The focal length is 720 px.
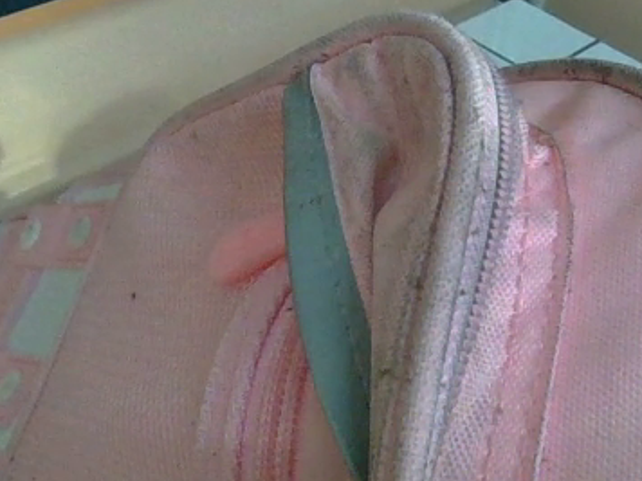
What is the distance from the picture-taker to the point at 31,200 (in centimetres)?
49.4

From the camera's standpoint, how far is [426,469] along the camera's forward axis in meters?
0.08

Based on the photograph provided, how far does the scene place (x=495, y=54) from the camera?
61.5 cm

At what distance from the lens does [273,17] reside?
1.814 ft

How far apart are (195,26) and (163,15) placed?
28 millimetres

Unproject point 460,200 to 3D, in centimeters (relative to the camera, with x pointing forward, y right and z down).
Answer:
(9.4, 1.9, -0.5)

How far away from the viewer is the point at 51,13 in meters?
0.44

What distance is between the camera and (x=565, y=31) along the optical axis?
0.65 metres

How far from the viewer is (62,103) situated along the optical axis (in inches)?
18.56

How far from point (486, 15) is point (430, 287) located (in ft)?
2.06

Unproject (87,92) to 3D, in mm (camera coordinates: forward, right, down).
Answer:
(481, -152, -96)

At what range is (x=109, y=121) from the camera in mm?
503

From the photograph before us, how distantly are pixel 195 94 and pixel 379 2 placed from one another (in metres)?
0.19

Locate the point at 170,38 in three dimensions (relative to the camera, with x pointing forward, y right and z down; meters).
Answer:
(0.502, -0.102, -0.138)

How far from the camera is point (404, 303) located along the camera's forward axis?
0.09 m
